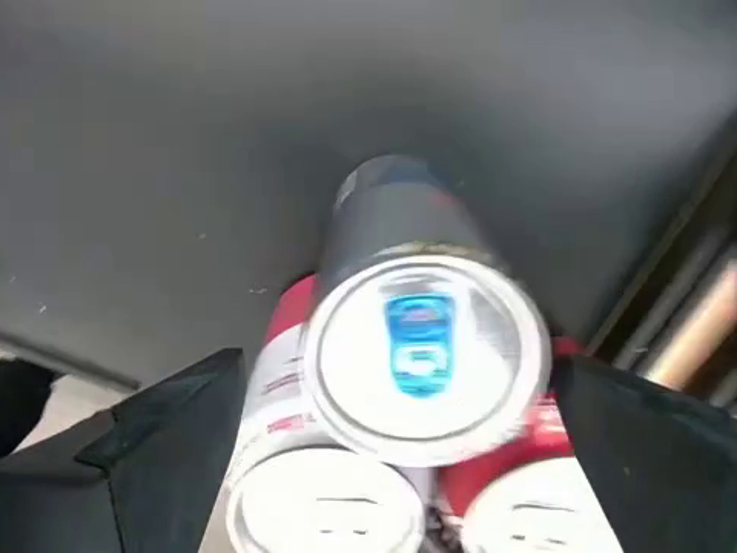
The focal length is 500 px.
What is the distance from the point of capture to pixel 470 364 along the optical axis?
11.9 centimetres

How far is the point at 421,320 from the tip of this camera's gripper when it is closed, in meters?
0.012

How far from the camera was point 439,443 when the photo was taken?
0.126 metres

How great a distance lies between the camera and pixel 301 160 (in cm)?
22.3

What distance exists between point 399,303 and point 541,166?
13.8cm

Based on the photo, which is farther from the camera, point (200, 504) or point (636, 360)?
point (636, 360)

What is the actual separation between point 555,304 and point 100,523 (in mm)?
227

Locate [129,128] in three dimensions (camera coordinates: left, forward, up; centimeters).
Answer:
(10.7, 21.9, 6.7)

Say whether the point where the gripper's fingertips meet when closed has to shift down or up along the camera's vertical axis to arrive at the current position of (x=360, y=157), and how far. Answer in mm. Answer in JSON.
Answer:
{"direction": "up", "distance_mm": 72}

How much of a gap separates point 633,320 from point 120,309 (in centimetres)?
25.6

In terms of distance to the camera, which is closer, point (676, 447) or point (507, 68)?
point (676, 447)

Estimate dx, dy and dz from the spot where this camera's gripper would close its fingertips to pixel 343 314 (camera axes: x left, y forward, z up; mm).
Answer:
(13, 7, 10)

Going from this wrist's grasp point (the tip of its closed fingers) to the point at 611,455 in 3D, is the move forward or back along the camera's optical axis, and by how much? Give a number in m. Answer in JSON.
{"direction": "back", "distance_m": 0.022}

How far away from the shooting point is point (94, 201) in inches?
9.15

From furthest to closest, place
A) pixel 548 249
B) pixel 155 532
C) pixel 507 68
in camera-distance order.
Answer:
pixel 548 249, pixel 507 68, pixel 155 532

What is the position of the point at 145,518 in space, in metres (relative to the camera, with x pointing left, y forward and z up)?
(0.029, 0.064, -0.032)

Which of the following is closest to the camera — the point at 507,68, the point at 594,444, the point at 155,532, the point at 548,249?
the point at 155,532

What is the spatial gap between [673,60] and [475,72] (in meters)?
0.079

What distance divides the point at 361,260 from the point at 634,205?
0.546ft

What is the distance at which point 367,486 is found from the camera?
0.141m

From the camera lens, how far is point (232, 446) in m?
0.097

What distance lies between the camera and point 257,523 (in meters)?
0.147

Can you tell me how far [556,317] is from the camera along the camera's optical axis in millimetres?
248

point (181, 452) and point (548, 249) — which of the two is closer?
point (181, 452)

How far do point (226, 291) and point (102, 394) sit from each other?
10.1 cm

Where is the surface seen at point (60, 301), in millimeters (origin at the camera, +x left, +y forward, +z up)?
(161, 253, -13)

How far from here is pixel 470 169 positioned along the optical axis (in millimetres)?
223
